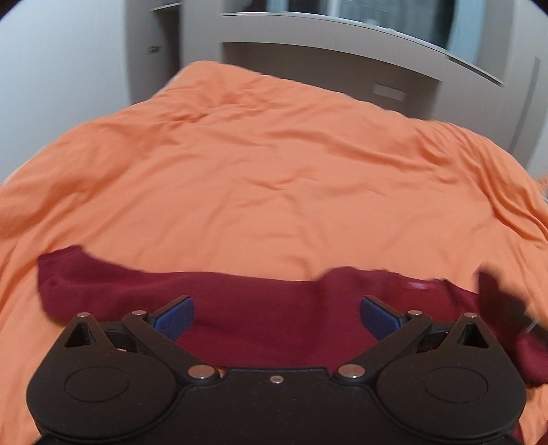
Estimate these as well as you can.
How far is the spot at pixel (394, 227) from me, looking through this camera (millimetres)? Number only. Answer: 455
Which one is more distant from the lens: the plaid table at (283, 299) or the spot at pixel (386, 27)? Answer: No plaid table in this image.
Range to the orange bed cover at (274, 178) (millimetres)? Number only. Answer: 540
